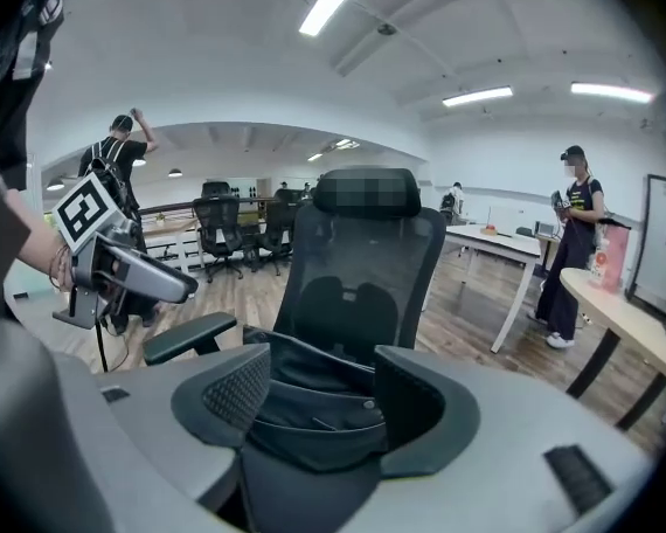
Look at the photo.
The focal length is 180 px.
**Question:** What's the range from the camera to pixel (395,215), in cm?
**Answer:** It's about 54.6 cm away.

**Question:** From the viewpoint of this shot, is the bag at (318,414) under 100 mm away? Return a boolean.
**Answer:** False

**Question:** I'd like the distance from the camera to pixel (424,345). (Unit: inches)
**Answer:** Looks like 45.9 in.

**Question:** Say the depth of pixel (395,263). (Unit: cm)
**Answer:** The depth is 52.8 cm.

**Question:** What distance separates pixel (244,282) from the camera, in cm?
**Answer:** That's 199.0 cm.

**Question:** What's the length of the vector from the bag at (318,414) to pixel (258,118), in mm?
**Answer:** I'd say 3321 mm.

